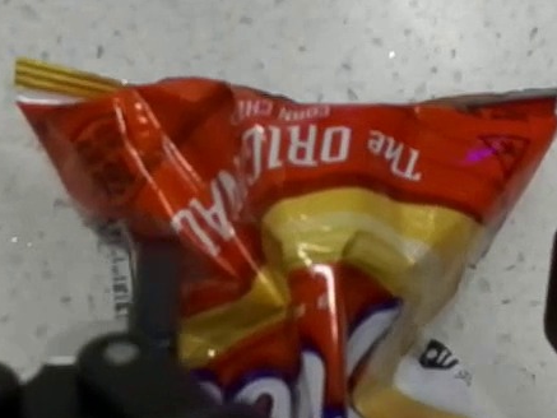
The spot at pixel column 534, row 52 is at a depth of 0.231 m.
Seen from the camera, the spot at pixel column 343, row 140 lies at a depth of 0.178 m.
Measured point to point, the spot at pixel column 534, row 52 and the spot at pixel column 315, row 205 are 0.091 m apart.
The distance from the spot at pixel column 137, row 208 to the spot at pixel column 100, row 273 is 0.045 m.
